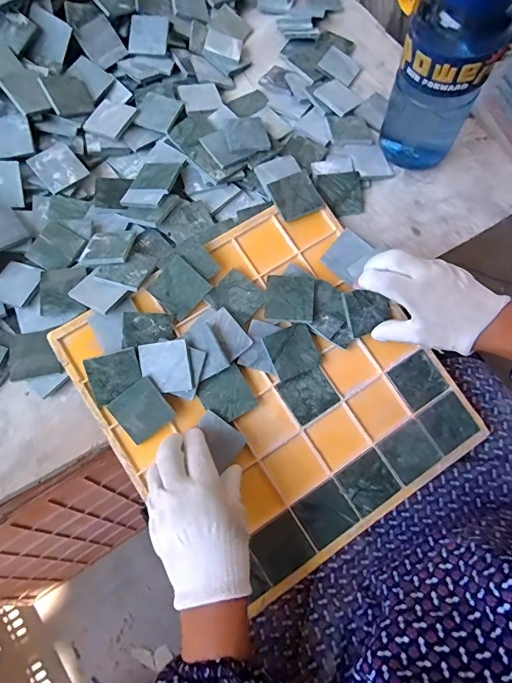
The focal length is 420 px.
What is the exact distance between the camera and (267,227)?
467 millimetres

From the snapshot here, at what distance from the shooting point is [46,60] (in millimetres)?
513

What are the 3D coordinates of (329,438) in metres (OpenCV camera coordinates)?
(0.075, 0.099, 0.430)

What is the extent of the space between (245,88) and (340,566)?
0.586m

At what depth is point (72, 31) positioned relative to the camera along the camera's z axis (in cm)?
51.3

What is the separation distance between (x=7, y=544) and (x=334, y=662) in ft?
1.535

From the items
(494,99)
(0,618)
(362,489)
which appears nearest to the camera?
(362,489)

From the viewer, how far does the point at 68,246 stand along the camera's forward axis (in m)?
0.461

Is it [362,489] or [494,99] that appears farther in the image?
[494,99]

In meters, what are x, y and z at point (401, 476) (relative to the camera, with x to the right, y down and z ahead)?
(0.146, 0.135, 0.424)

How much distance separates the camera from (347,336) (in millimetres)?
441

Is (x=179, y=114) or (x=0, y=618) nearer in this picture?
(x=179, y=114)

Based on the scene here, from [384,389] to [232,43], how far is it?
0.500 m

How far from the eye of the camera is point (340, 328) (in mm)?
440

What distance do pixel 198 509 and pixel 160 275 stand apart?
0.765ft

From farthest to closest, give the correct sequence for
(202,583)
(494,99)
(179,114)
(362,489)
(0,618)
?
(494,99) > (0,618) > (179,114) > (362,489) > (202,583)

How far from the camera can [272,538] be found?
41.2 centimetres

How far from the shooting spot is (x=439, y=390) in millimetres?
439

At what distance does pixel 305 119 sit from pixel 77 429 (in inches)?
17.93

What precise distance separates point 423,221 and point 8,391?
492 millimetres

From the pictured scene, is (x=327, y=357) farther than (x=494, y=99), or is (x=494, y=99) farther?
(x=494, y=99)

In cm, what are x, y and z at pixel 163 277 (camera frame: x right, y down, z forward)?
(-9.6, -6.6, 43.8)

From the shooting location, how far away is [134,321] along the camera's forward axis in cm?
42.2
